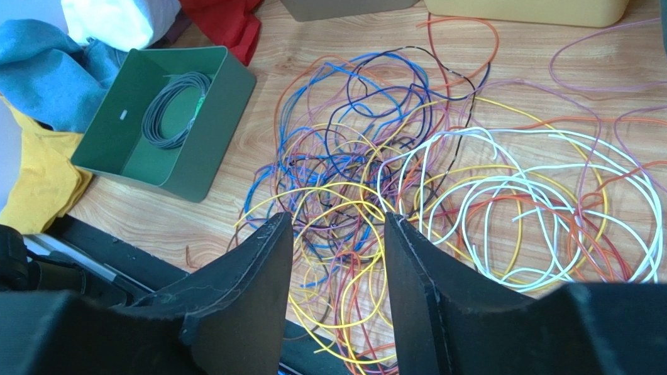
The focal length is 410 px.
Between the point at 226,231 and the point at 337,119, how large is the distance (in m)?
0.171

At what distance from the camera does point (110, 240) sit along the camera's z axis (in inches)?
21.32

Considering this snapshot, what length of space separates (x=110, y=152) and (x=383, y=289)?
44.2 cm

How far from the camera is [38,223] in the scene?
60.8cm

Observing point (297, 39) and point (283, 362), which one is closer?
point (283, 362)

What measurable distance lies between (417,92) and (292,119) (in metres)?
0.146

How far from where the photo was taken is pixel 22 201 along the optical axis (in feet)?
2.044

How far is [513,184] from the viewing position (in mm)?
318

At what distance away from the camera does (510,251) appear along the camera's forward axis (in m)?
0.301

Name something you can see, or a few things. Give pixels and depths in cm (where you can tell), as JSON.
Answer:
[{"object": "coiled grey cable", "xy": [172, 110]}, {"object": "green tray", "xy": [215, 156], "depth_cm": 47.8}]

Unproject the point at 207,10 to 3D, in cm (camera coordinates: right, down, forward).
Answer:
(-17.9, -25.1, 57.0)

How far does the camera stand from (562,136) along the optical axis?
1.032ft

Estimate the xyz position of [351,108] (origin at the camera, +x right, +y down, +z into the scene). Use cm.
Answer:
(1.8, -8.1, 41.6)

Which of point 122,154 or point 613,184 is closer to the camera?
point 613,184

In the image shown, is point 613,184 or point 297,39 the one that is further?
point 297,39

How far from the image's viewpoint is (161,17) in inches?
21.51

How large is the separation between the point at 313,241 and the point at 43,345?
353 mm

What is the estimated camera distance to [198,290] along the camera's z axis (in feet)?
0.265
